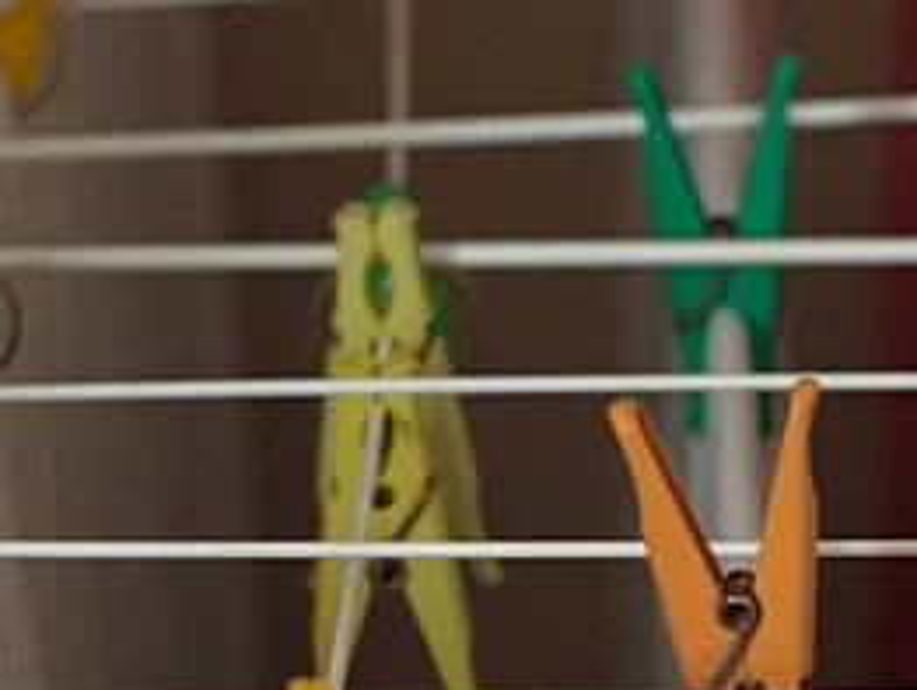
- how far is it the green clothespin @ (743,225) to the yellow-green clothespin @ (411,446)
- ~0.070 m
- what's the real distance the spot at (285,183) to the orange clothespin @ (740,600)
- ~0.321 m
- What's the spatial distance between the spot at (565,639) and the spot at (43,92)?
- 0.199 m
